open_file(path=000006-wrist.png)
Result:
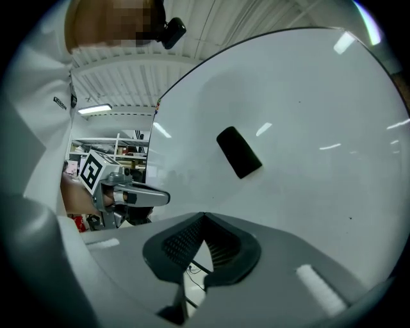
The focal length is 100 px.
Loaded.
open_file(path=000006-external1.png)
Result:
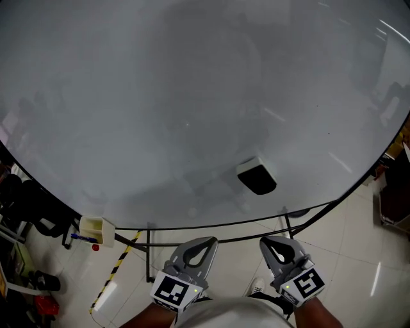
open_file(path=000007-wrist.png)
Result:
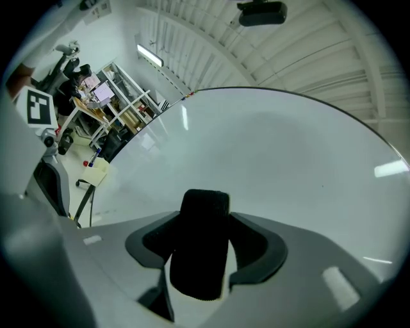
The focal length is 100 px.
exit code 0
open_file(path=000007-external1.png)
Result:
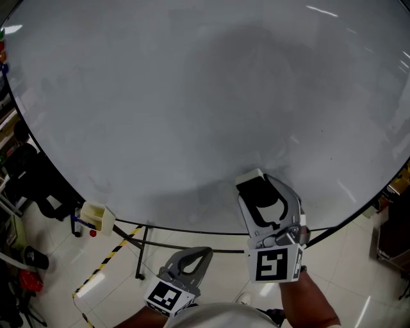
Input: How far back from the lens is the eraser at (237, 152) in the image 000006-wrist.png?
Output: The camera is 22.6 cm from the eraser at (237, 152) in the image 000006-wrist.png.
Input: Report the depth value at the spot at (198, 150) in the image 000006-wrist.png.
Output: Around 30.8 cm.
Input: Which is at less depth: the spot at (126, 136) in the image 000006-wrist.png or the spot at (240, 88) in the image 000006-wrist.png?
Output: I'd say the spot at (240, 88) in the image 000006-wrist.png.
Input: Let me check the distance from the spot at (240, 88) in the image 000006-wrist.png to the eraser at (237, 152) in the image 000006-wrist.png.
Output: approx 20.6 cm
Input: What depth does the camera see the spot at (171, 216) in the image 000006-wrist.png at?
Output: Looks like 35.7 cm.
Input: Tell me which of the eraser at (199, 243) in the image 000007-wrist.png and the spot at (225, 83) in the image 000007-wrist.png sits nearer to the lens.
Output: Going with the eraser at (199, 243) in the image 000007-wrist.png.
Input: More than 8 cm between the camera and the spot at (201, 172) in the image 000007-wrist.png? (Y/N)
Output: Y
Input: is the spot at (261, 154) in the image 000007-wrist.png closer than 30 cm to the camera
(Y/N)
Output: Y
